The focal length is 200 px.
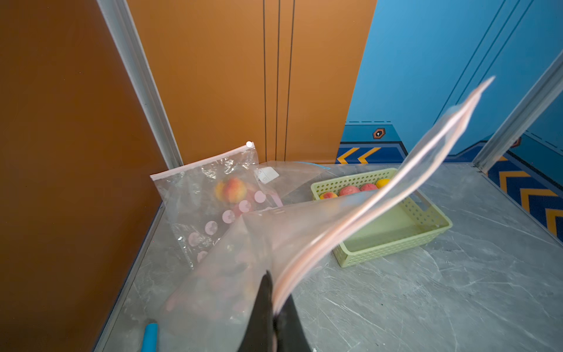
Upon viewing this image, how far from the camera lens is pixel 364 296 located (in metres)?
0.439

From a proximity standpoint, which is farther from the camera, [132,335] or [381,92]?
[381,92]

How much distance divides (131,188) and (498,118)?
47.19 inches

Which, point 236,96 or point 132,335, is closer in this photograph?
point 132,335

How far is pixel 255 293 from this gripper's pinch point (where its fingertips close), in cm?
34.8

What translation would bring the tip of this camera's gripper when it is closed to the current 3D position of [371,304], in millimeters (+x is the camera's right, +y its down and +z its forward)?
(207, 218, 332)

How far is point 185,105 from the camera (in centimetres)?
61.7

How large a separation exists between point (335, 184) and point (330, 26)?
0.393 m

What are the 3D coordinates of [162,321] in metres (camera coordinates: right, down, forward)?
(-0.229, 0.284, 0.401)

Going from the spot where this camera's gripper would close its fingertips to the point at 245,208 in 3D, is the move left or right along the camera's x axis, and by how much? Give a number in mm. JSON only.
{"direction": "left", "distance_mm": 66}

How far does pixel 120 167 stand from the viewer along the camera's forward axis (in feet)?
1.602

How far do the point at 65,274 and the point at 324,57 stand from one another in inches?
28.29

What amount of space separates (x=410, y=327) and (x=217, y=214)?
45.2cm

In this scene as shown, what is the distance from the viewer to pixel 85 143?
0.393 m

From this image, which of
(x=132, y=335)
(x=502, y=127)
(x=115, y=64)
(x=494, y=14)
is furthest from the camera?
(x=502, y=127)

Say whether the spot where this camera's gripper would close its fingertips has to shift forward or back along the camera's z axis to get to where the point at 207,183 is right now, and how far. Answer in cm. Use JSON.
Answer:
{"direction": "forward", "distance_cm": 38.8}

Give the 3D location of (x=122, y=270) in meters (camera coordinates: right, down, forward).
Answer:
(-0.371, 0.223, 0.479)

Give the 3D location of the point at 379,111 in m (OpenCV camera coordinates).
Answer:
(0.348, -0.193, 0.661)

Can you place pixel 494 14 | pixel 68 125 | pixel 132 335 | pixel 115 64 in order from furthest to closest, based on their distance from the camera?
pixel 494 14 → pixel 115 64 → pixel 132 335 → pixel 68 125

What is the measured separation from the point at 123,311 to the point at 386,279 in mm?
584

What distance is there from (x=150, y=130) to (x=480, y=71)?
3.338 ft

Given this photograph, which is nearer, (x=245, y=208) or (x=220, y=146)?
(x=245, y=208)

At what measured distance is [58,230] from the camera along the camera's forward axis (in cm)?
33.9

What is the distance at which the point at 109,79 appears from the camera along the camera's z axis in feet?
1.495

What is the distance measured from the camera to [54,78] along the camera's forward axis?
33.7cm

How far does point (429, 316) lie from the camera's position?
41.4 centimetres

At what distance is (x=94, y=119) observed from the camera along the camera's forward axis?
0.415 meters
